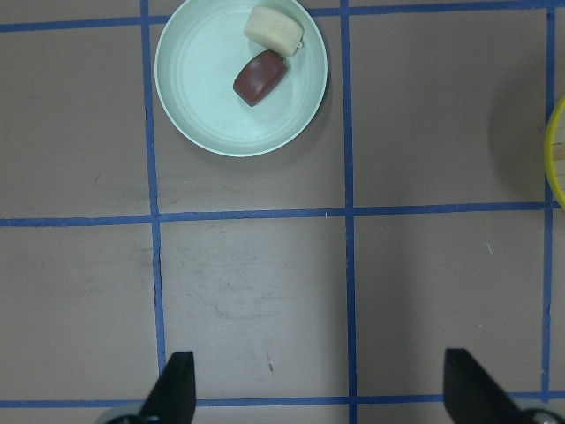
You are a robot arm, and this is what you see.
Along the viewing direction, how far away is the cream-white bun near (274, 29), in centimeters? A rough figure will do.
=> 47 centimeters
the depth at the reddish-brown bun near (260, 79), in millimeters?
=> 457 millimeters
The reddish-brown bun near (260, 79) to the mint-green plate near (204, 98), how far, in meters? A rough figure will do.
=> 0.08 meters
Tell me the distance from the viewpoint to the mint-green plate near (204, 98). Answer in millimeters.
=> 496 millimeters
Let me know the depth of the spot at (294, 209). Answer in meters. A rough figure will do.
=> 0.51 meters
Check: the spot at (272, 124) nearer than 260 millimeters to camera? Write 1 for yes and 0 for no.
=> 0
